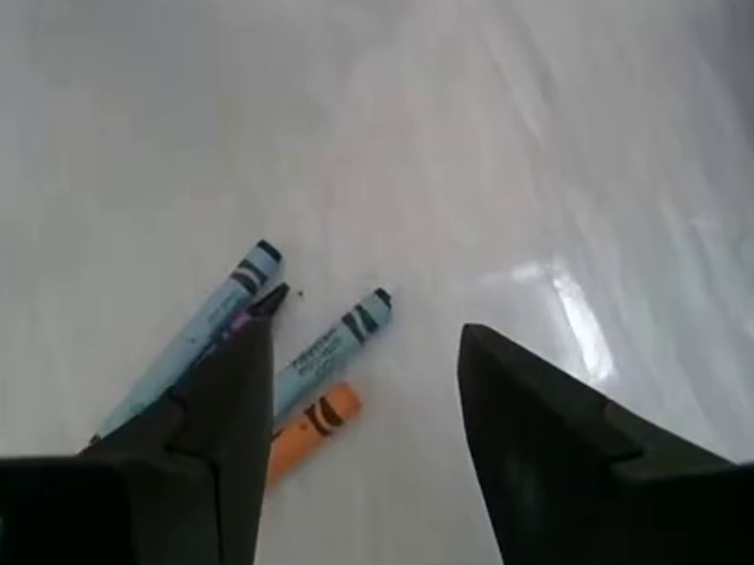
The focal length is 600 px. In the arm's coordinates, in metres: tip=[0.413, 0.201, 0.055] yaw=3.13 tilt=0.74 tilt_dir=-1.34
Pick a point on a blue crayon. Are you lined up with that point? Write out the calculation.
Blue crayon: pixel (259, 265)
Going straight down, the gripper lands at: (391, 385)
Error right in the picture ≈ -0.034 m
Error up in the picture ≈ 0.033 m
Picture right, in the arm's axes = (cos(yaw), sin(yaw)) = (cos(3.13), sin(3.13)) = (-1.000, 0.012)
Picture up, in the arm's axes = (-sin(yaw), cos(yaw)) = (-0.012, -1.000)
Move = error right × picture right + error up × picture up = -0.034 × (-1.000, 0.012) + 0.033 × (-0.012, -1.000) = (0.034, -0.033) m
Target = tip + move = (0.413, 0.201) + (0.034, -0.033) = (0.447, 0.168) m
Length of the move = √(0.034² + (-0.033)²) = 0.047 m
Lined up (within 0.02 m)? 0.047 ≥ 0.02, so no
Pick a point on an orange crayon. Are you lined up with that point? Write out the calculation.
Orange crayon: pixel (332, 409)
Going straight down, the gripper lands at: (391, 385)
Error right in the picture ≈ -0.015 m
Error up in the picture ≈ -0.006 m
Picture right, in the arm's axes = (cos(yaw), sin(yaw)) = (cos(3.13), sin(3.13)) = (-1.000, 0.012)
Picture up, in the arm's axes = (-sin(yaw), cos(yaw)) = (-0.012, -1.000)
Move = error right × picture right + error up × picture up = -0.015 × (-1.000, 0.012) + (-0.006) × (-0.012, -1.000) = (0.015, 0.006) m
Target = tip + move = (0.413, 0.201) + (0.015, 0.006) = (0.428, 0.207) m
Length of the move = √(0.015² + 0.006²) = 0.016 m
Lined up (within 0.02 m)? 0.016 < 0.02, so yes
